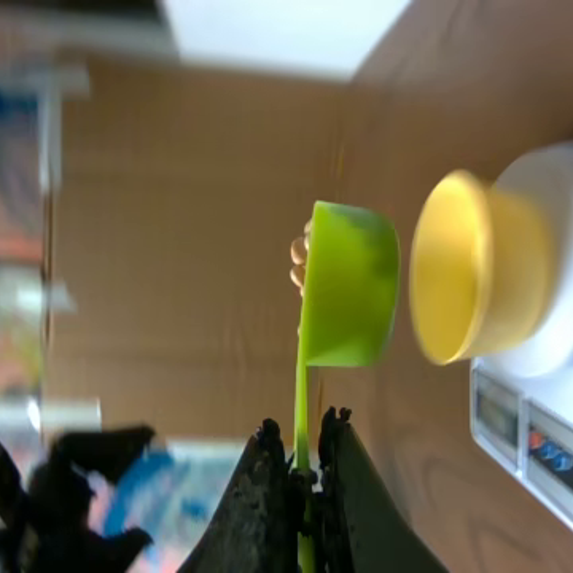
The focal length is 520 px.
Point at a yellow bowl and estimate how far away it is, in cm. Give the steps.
Pixel: (486, 260)
Endpoints: (473, 356), (491, 190)
Span in the image = √((491 − 473)² + (356 − 190)²) = 167 px
True span ≈ 9.5 cm
Depth = focal length × true span ÷ span in the image = 520 × 9.5 ÷ 167 = 29.6 cm
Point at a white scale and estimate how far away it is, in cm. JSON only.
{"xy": [556, 390], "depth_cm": 30.5}
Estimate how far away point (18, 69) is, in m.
1.048
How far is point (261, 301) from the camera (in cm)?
111.8
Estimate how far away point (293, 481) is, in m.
0.078
